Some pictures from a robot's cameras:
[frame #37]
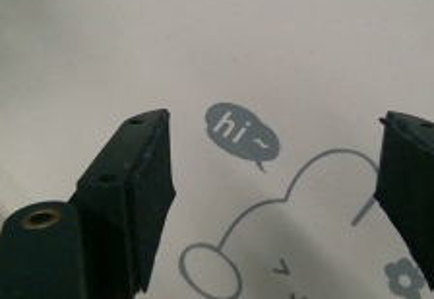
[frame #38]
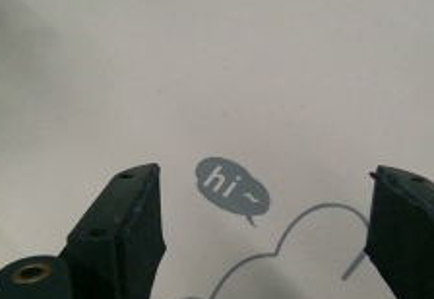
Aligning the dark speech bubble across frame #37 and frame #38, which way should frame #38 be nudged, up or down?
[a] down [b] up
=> b
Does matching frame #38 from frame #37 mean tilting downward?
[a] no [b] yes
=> a
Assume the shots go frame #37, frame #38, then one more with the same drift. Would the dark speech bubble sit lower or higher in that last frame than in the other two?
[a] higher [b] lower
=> b
